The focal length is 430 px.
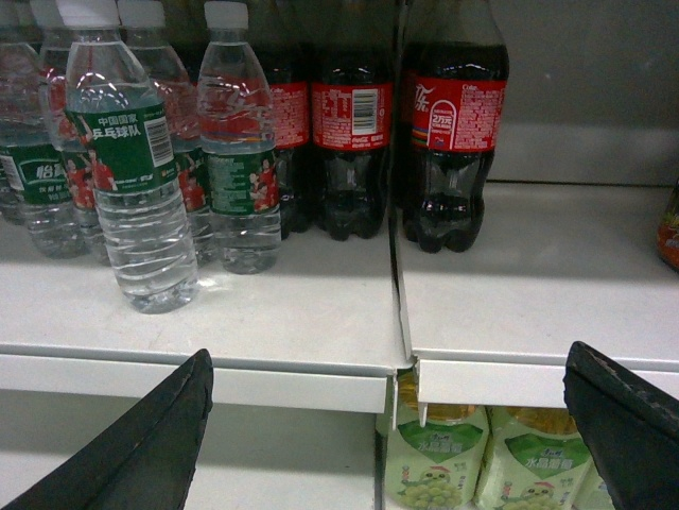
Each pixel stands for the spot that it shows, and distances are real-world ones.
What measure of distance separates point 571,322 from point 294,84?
0.309 m

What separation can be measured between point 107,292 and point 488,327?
0.323m

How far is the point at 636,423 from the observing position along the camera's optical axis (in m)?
0.077

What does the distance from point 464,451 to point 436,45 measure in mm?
368

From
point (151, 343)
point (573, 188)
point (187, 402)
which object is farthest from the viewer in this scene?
point (573, 188)

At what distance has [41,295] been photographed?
14.42 inches

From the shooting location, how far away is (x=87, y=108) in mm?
261

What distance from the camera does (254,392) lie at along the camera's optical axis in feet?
1.007

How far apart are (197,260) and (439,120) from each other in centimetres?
25.4

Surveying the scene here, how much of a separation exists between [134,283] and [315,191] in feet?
0.649

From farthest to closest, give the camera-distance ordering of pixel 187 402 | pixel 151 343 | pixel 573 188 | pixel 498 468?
pixel 573 188 > pixel 498 468 > pixel 151 343 > pixel 187 402

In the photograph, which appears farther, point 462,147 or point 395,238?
point 395,238

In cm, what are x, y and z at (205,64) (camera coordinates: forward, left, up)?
(32.6, 11.0, 15.6)

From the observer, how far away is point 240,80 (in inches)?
12.84

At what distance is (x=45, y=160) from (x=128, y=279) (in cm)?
15.0

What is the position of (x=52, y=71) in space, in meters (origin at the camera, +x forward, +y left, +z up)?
(0.329, 0.231, 0.152)

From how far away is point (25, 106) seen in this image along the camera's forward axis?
1.158ft

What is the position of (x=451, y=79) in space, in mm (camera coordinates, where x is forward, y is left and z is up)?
(346, -85, 153)

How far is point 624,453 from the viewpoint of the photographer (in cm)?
7.9

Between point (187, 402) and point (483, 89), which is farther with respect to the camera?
point (483, 89)

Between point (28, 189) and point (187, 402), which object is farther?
point (28, 189)

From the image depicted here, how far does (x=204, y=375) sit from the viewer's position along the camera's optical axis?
0.095 metres

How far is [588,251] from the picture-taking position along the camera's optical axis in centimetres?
43.9
